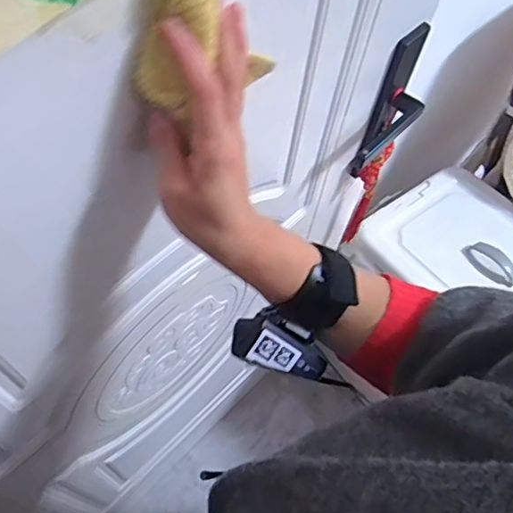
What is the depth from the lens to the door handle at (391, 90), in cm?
67.8
